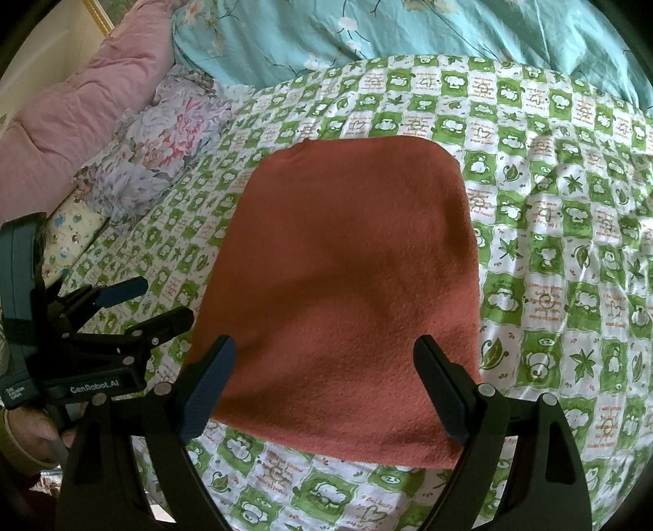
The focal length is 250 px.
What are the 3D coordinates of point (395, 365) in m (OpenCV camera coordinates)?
(0.039, 0.055, 0.130)

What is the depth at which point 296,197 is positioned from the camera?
0.739 ft

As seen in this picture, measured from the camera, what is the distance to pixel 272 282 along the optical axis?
0.187 m

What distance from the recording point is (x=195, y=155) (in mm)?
460

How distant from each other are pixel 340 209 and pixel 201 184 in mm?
343

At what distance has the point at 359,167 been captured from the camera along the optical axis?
0.728ft

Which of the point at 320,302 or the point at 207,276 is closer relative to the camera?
the point at 320,302

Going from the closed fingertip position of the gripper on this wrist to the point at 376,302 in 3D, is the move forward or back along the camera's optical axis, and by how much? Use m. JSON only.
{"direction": "forward", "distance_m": 0.020}

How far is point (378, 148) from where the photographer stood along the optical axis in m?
0.227

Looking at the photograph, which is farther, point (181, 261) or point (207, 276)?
point (181, 261)

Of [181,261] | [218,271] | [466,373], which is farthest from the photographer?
[181,261]

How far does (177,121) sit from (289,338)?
543mm

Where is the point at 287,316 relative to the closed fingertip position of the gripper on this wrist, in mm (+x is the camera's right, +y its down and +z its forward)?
(-27, -3, 38)

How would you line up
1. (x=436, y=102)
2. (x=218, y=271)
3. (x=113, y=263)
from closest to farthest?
(x=218, y=271), (x=436, y=102), (x=113, y=263)

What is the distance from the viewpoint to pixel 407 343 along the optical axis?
0.431 ft

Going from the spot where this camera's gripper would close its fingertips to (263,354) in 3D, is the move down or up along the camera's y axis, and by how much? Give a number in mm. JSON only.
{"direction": "down", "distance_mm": 22}

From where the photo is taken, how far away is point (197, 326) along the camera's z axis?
19.9 centimetres

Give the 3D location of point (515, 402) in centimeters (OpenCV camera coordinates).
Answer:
(6.4, 4.5, 5.7)

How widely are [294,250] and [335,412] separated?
12.2cm

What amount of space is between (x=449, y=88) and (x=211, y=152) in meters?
0.456

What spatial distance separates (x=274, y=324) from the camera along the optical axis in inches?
6.61

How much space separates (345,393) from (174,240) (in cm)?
35.7

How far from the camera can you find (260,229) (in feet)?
0.721

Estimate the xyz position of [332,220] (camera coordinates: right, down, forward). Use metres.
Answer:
(0.006, -0.038, 0.197)

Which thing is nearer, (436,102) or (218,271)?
(218,271)

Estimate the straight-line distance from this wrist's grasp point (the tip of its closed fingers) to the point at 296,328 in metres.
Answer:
0.037

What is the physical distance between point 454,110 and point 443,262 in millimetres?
228
